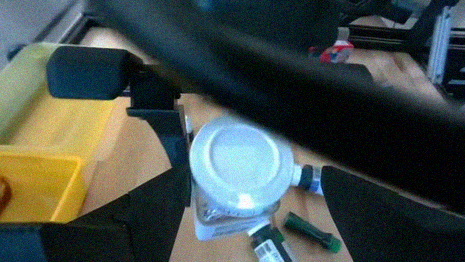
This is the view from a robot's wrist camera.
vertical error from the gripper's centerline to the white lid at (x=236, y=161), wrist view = up: 1.2 centimetres
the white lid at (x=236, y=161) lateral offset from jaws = left: 0.9 centimetres
